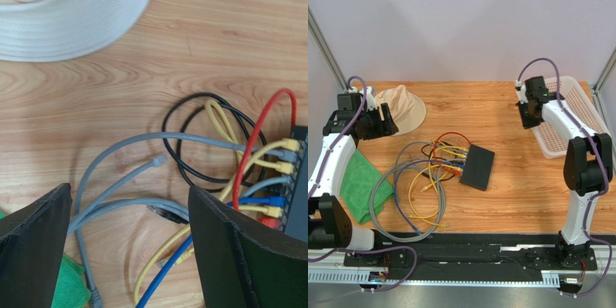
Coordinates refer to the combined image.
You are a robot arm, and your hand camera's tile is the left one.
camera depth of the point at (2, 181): 28.0 centimeters
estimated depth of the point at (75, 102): 30.1 centimeters
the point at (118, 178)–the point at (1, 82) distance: 16.3 centimeters
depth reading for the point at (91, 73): 30.4 centimeters
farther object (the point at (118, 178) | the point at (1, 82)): The point at (118, 178)
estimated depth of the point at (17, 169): 28.5 centimeters
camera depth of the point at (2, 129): 27.5 centimeters
